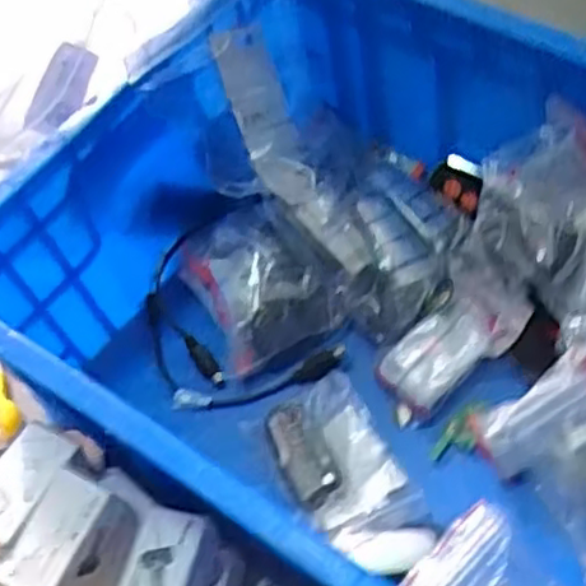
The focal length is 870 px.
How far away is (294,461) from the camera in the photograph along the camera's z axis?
0.535m

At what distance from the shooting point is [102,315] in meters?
0.608

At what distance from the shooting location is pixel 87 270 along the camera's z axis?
0.584 meters

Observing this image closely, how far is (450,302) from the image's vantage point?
0.555m

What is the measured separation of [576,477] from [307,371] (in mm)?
186

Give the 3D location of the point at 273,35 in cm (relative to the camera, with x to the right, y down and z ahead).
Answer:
(-1.2, -17.3, 60.4)

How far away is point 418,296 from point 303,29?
192mm

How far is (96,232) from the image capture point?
580 millimetres

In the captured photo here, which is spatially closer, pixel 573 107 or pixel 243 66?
pixel 573 107

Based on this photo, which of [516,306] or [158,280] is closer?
[516,306]

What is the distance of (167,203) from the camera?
0.633 m

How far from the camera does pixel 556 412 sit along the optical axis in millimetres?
505

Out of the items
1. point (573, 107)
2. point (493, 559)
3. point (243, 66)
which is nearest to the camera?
point (493, 559)

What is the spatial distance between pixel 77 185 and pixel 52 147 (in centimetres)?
3.1

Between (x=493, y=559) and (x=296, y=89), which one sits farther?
(x=296, y=89)

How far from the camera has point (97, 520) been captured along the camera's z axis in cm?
47.5

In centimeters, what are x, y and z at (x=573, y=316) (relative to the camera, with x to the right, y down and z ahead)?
(16.9, 1.4, 51.3)

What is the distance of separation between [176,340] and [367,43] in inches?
9.36

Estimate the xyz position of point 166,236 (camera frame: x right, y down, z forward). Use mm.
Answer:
(-91, -40, 643)

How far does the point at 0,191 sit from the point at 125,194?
0.360 feet

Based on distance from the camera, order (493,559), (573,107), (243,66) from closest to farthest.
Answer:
(493,559), (573,107), (243,66)

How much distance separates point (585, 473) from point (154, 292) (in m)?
0.323

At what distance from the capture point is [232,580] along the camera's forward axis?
1.677ft
